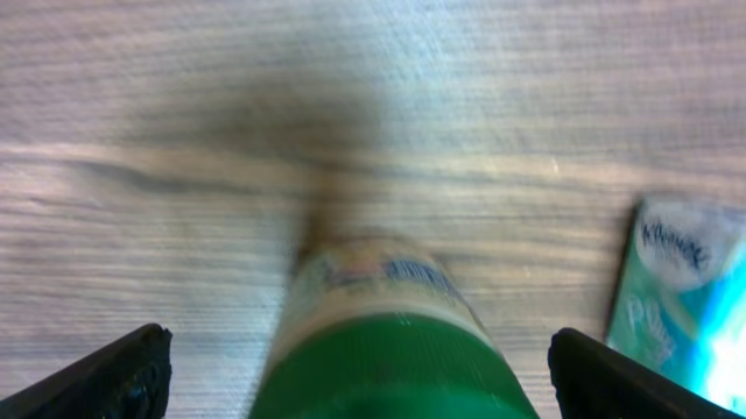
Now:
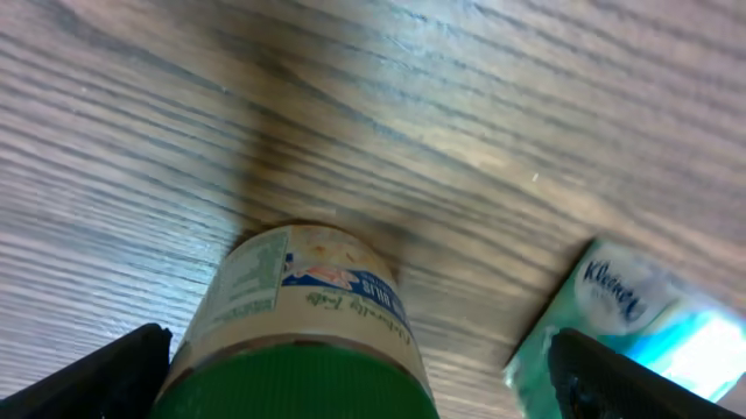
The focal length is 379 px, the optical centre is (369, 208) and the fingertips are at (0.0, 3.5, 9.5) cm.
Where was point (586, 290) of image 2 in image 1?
[650, 254]
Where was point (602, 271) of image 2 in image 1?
[657, 232]
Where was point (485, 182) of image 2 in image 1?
[509, 187]
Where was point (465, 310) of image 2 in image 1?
[539, 310]
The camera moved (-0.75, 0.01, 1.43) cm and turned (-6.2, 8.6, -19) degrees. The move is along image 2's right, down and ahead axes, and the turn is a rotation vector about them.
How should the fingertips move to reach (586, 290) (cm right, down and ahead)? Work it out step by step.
In image 1: (650, 254)
Lens distortion: small
Corrected for the turn = (650, 254) rotated by (6.2, -8.6, 19) degrees = (547, 282)
Parallax in x = 547 - 586 = -39 px
Pixels from centre = 547 - 369 = 178 px
Depth = (focal length * move right - pixels from centre * move ahead) / parallax = (379 * (-0.75) - 178 * 1.43) / (-39) = (-284.25 - 254.54) / (-39) = -538.79 / (-39) = 13.8 cm
Right of the camera = (x - centre x) * depth / focal length = (586 - 369) * 13.8 / 379 = 7.9 cm
Down from the camera = (y - centre y) * depth / focal length = (290 - 208) * 13.8 / 379 = 3.0 cm
Offset = (right, down, depth) - fingertips = (7.9, 3.0, 13.8) - (0.0, 3.5, 9.5) = (7.9, -0.5, 4.3) cm
Between the fingers? no
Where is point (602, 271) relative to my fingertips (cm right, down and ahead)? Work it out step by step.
In image 1: (657, 232)
Lens distortion: small
Corrected for the turn = (657, 232) rotated by (6.2, -8.6, 19) degrees = (560, 266)
Parallax in x = 560 - 602 = -42 px
Pixels from centre = 560 - 369 = 191 px
Depth = (focal length * move right - pixels from centre * move ahead) / parallax = (379 * (-0.75) - 191 * 1.43) / (-42) = (-284.25 - 273.13) / (-42) = -557.38 / (-42) = 13.3 cm
Right of the camera = (x - centre x) * depth / focal length = (602 - 369) * 13.3 / 379 = 8.2 cm
Down from the camera = (y - centre y) * depth / focal length = (271 - 208) * 13.3 / 379 = 2.2 cm
Offset = (right, down, depth) - fingertips = (8.2, 2.2, 13.3) - (0.0, 3.5, 9.5) = (8.2, -1.3, 3.8) cm
Between the fingers? no
